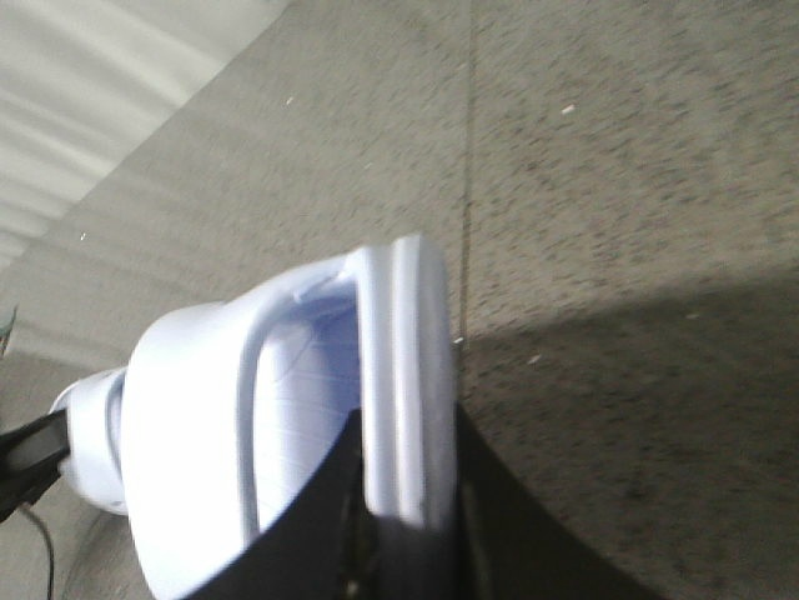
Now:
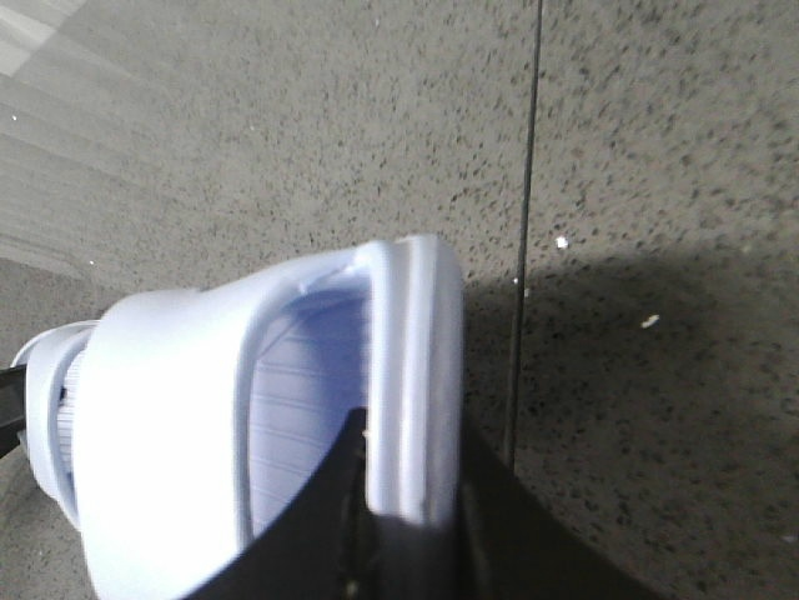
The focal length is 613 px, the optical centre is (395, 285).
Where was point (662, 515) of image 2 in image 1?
[541, 475]
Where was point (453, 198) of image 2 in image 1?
hidden
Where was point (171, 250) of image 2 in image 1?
hidden
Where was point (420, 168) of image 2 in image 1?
hidden
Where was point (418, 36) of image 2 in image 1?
[396, 175]
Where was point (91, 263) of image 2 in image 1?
hidden
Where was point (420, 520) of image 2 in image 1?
moved
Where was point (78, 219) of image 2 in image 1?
[143, 318]
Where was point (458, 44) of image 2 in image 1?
[421, 180]
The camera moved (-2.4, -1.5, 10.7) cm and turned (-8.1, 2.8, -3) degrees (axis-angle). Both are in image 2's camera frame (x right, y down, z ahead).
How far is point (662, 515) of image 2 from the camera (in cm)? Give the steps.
Match in image 1: (541, 475)
Lens distortion: small
Without the rotation = (541, 475) rotated by (8.1, -2.8, 3) degrees = (498, 388)
Parallax in x = 498 - 662 = -164 px
Pixels from centre = 498 - 395 = 103 px
Depth = (focal length × move right - pixels from centre × move ahead) / parallax = (613 × (-2.4) - 103 × 10.7) / (-164) = (-1471.2 - 1102.1) / (-164) = -2573.3 / (-164) = 15.7 cm
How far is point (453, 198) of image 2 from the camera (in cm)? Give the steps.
Match in image 1: hidden, so can't triangulate
Depth ≈ 24.4 cm
